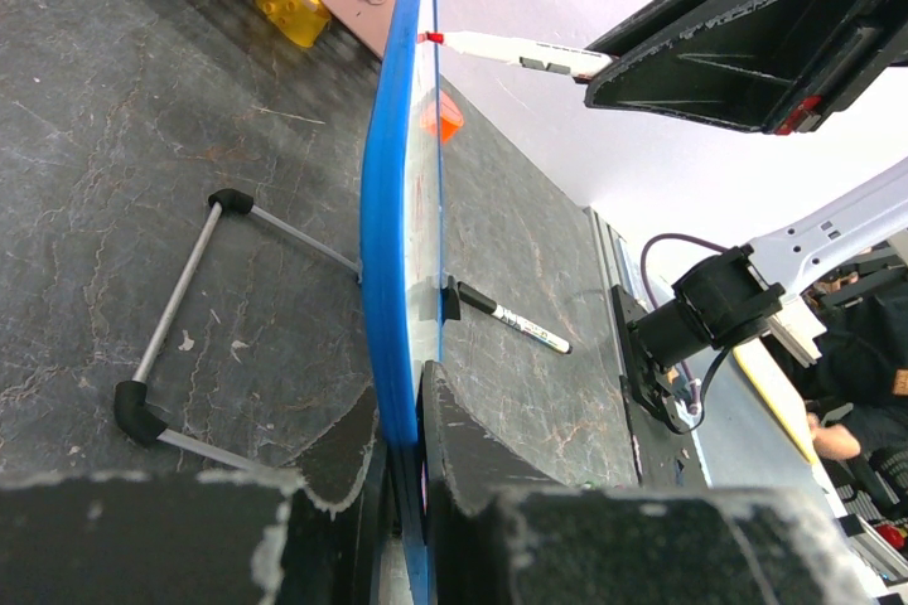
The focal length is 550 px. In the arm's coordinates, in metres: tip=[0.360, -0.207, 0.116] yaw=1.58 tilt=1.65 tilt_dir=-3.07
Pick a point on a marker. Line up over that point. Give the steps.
Marker: pixel (503, 48)
Going straight down, the gripper lands at: (240, 514)
Offset right in the image ≈ 0.004 m
Offset up in the image ≈ 0.125 m
Image right, in the arm's axes = (cos(yaw), sin(yaw)) = (cos(1.58), sin(1.58)) = (-0.009, 1.000)
Image up, in the arm's axes = (-sin(yaw), cos(yaw)) = (-1.000, -0.009)
Move = offset right * image right + offset up * image up = 0.004 * (-0.009, 1.000) + 0.125 * (-1.000, -0.009) = (-0.125, 0.003) m
Goal = tip + move = (0.360, -0.207) + (-0.125, 0.003) = (0.235, -0.204) m
Distance to move = sqrt((-0.125)^2 + 0.003^2) = 0.125 m
Lined up already (within 0.02 m)? 0.125 >= 0.02, so no
